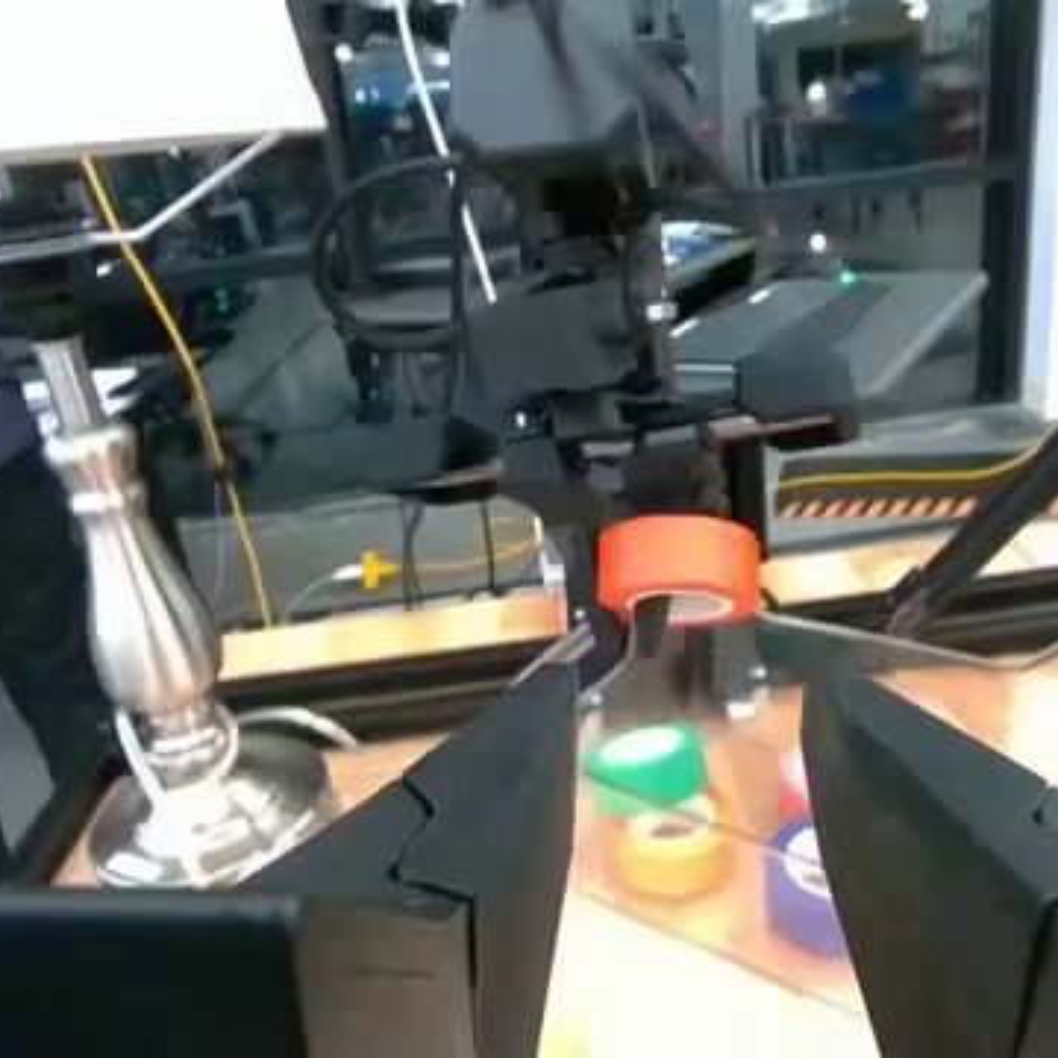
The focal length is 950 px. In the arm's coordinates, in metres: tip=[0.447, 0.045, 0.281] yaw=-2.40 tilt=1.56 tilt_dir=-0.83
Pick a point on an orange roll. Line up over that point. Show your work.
Orange roll: pixel (674, 853)
Where the gripper would land: below the picture
Gap right in the picture: about -0.002 m
Gap up in the picture: about 0.279 m
Picture right, in the arm's axes = (cos(yaw), sin(yaw)) = (cos(-2.40), sin(-2.40)) = (-0.737, -0.675)
Picture up, in the arm's axes = (-sin(yaw), cos(yaw)) = (0.675, -0.737)
Move = gap right * picture right + gap up * picture up = -0.002 * (-0.737, -0.675) + 0.279 * (0.675, -0.737) = (0.190, -0.204) m
New position = tip + move = (0.447, 0.045) + (0.190, -0.204) = (0.637, -0.159) m
Distance to move = sqrt(0.190^2 + (-0.204)^2) = 0.279 m
Already lined up (within 0.02 m)? 0.279 >= 0.02, so no
